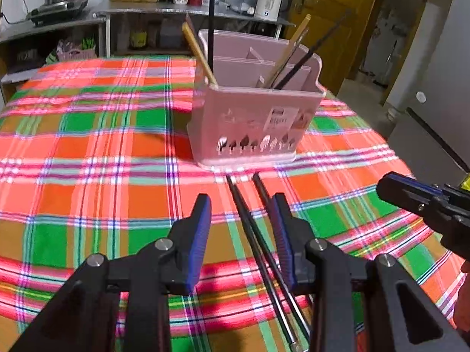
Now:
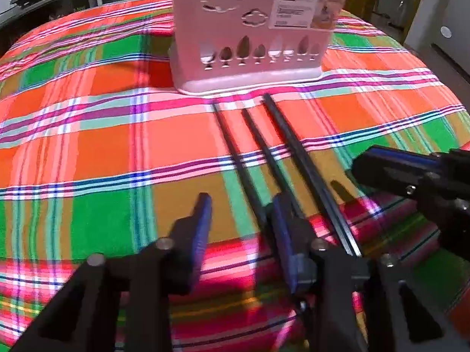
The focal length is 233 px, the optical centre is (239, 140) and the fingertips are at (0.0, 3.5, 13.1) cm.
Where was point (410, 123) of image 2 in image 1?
[356, 194]
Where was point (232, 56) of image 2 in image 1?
[236, 145]
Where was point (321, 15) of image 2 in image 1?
[298, 121]
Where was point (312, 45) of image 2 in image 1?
[290, 139]
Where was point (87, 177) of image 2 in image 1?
[137, 217]
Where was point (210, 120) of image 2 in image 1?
[219, 188]
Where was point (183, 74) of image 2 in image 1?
[202, 153]
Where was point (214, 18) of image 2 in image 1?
[229, 124]
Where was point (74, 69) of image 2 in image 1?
[113, 128]
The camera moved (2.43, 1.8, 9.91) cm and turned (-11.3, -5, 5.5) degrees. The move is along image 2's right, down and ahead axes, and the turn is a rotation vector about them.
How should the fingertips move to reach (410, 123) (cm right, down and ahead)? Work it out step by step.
Same point in image 1: (356, 194)
Lens distortion: too large to triangulate
Depth by eye ≈ 18.3 cm
Right of the camera ≈ 16.8 cm
Down from the camera ≈ -1.6 cm
From the fingertips = (right, down, depth) - fingertips = (16.8, -1.6, 18.3) - (0.0, 3.5, 13.1) = (16.8, -5.1, 5.2) cm
Is that point where the fingertips would close? no
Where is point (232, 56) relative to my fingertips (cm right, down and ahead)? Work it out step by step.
Same point in image 1: (236, 145)
Lens distortion: too large to triangulate
Depth by eye ≈ 17.4 cm
Right of the camera ≈ -0.5 cm
Down from the camera ≈ -6.6 cm
From the fingertips = (right, down, depth) - fingertips = (-0.5, -6.6, 17.4) - (0.0, 3.5, 13.1) = (-0.5, -10.1, 4.3) cm
Is that point where the fingertips would close? no
